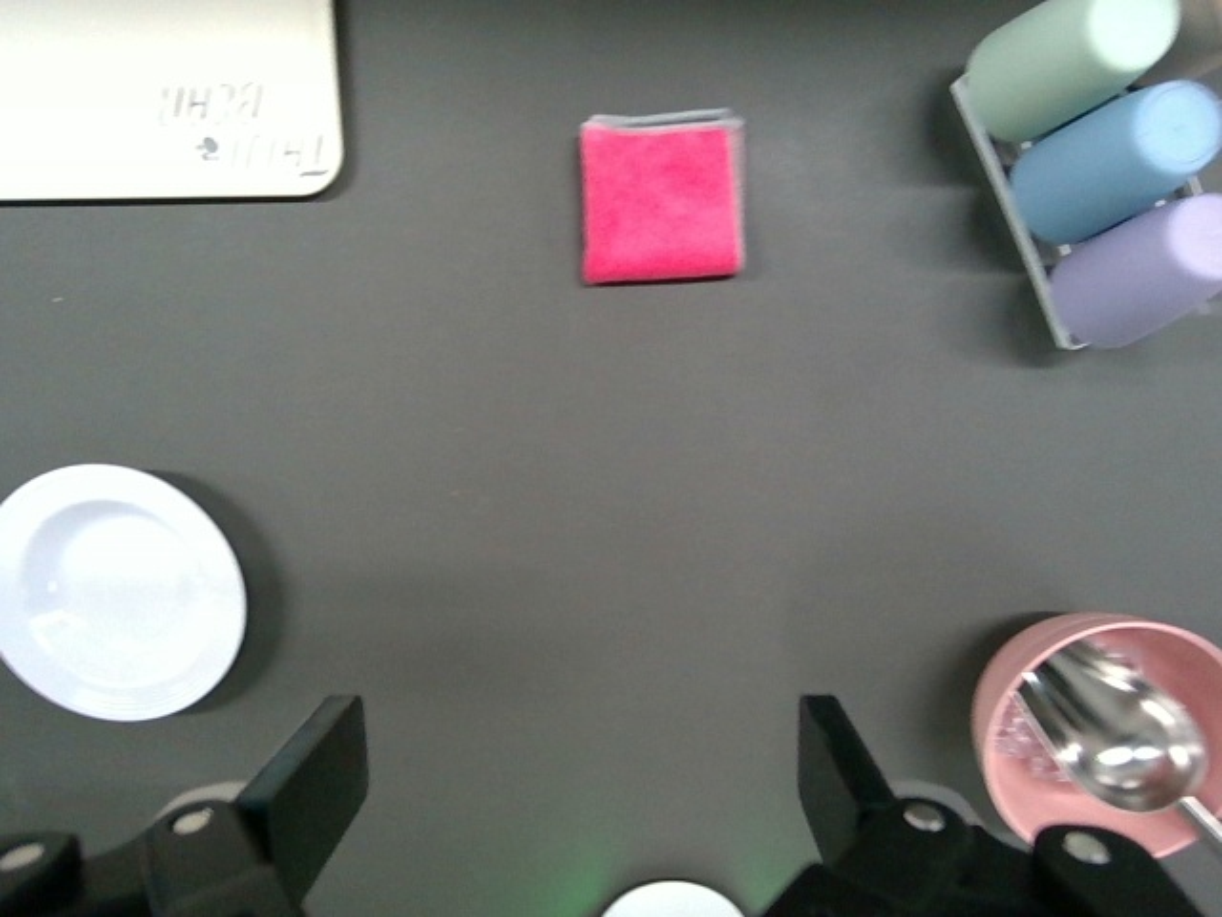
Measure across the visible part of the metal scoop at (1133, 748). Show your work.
True span ≈ 9.2 cm
Edge pixels: (1100, 797), (1170, 697)
Span in the image = sqrt((1170 - 1100)^2 + (797 - 697)^2) = 122 px
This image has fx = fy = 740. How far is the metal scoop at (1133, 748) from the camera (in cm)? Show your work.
Distance from the camera = focal length * true span / span in the image = 740 * 9.2 / 122 = 55.8 cm
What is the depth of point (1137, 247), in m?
0.441
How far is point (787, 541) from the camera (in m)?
0.613
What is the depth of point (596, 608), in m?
0.627
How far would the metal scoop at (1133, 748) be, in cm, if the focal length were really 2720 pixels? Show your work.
Distance from the camera = focal length * true span / span in the image = 2720 * 9.2 / 122 = 205.1 cm
